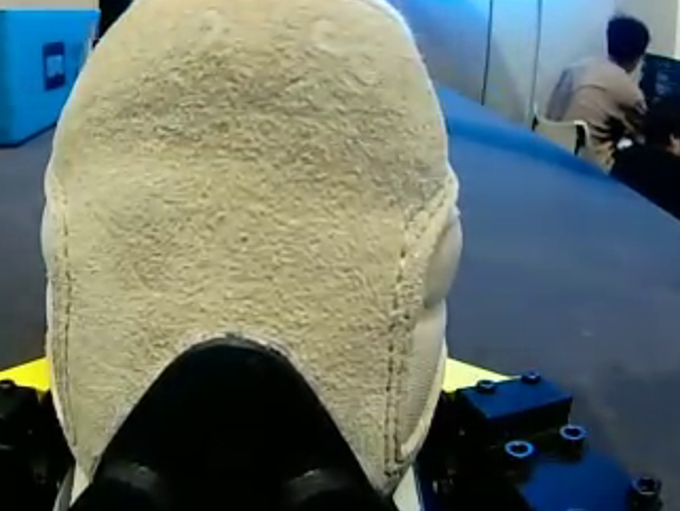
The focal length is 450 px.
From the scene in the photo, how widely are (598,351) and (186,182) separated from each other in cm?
19.4

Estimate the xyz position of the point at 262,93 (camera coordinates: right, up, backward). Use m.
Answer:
(-0.012, 0.026, -0.067)

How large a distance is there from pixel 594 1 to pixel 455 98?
167.0 centimetres

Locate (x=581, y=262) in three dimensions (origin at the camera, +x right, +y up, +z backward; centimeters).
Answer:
(15.6, -1.0, -25.7)

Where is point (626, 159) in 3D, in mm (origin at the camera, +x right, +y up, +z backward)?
(1056, 286, -1355)

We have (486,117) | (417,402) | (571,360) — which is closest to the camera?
(417,402)

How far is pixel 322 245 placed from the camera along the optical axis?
0.239ft

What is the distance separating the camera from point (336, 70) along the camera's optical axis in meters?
0.069

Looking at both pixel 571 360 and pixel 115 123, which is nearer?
pixel 115 123

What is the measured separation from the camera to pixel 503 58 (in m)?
2.022

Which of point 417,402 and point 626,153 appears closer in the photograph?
point 417,402

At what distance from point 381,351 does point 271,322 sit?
0.067ft

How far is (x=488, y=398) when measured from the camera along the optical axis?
0.091 m

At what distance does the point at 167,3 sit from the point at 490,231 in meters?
0.260

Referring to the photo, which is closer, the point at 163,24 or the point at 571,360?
the point at 163,24

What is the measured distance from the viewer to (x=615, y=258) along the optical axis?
264 millimetres

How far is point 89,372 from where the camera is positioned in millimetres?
70

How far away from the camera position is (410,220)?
78 millimetres

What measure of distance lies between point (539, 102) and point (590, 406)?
82.39 inches

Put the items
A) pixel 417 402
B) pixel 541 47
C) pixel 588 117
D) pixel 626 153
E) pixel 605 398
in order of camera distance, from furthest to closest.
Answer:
1. pixel 541 47
2. pixel 588 117
3. pixel 626 153
4. pixel 605 398
5. pixel 417 402

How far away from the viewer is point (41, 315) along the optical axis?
0.518 ft

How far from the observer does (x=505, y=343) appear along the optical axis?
18.5 centimetres

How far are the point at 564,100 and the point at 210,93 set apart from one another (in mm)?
1999
